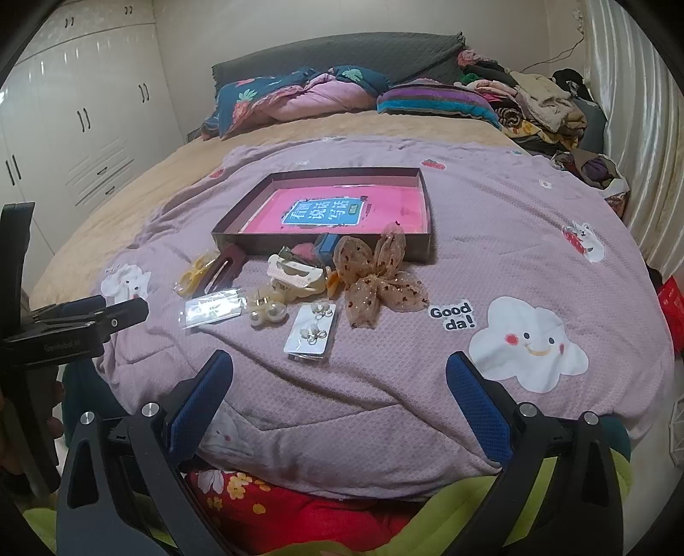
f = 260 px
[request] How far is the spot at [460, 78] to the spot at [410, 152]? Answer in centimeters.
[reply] 168.8 cm
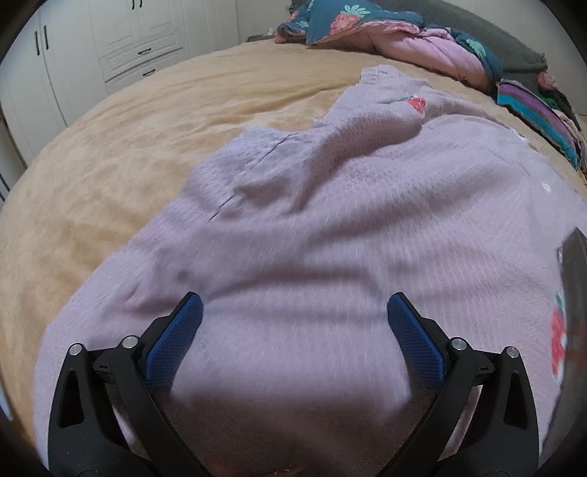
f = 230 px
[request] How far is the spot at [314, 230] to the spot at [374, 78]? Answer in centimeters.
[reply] 37.0 cm
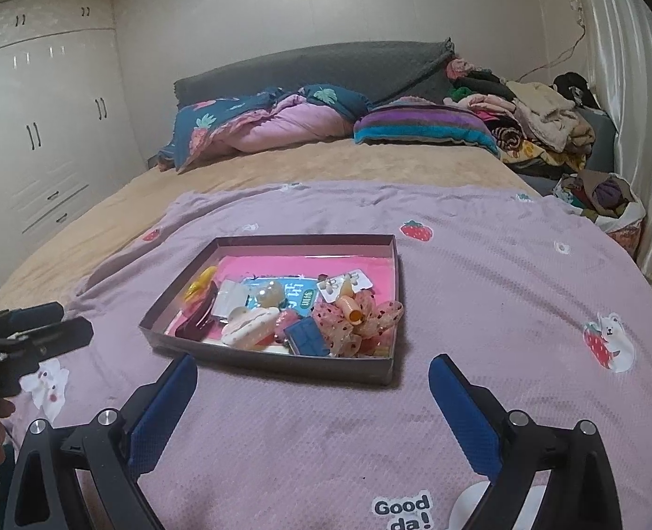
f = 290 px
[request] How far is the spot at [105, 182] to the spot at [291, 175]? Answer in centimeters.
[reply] 224.6 cm
